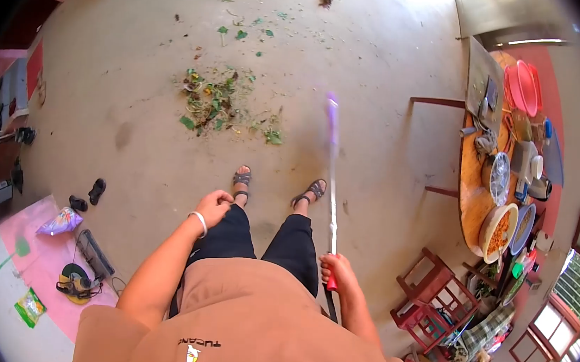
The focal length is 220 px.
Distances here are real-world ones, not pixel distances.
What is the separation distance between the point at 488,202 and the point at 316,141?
3.214ft

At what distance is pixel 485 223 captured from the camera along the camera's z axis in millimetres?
678

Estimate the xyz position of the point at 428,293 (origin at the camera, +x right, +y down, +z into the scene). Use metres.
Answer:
(1.078, 0.848, 1.245)

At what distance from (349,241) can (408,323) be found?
114.0 cm

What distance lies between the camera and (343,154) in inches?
47.96

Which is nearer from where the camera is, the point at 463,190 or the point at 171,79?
the point at 463,190

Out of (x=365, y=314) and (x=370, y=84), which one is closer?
(x=365, y=314)

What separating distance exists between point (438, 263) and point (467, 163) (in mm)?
1024

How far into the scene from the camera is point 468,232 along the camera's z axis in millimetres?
699

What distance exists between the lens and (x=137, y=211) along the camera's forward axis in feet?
3.99

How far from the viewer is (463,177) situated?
2.077 ft

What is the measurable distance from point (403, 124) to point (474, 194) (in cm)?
69.4

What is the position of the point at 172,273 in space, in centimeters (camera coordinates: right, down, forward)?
(-21.2, 16.3, 31.9)

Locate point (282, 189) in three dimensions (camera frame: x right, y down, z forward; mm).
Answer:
(-40, 46, 1236)

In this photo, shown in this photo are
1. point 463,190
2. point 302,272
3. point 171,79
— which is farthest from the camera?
point 171,79

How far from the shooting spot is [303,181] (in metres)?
1.24

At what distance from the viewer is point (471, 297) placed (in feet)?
3.26

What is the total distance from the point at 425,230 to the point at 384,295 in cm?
64.3

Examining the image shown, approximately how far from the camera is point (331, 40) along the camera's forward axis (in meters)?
1.04

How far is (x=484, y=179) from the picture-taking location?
0.61m

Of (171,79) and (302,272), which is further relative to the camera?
(171,79)

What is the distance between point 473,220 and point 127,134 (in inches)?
76.72

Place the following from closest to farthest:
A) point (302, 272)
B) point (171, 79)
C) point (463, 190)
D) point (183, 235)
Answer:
point (183, 235), point (302, 272), point (463, 190), point (171, 79)
